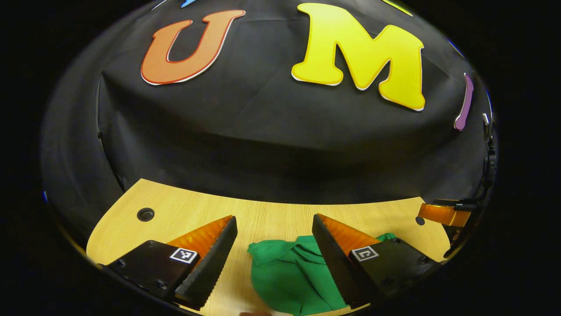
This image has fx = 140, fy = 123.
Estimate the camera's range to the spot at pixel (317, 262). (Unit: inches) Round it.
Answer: Its depth is about 8 inches.
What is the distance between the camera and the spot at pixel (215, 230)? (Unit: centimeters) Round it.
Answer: It's 9 centimeters away.
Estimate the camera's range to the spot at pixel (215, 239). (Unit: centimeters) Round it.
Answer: About 7 centimeters.
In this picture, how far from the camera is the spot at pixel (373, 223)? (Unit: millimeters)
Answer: It's 304 millimeters away.
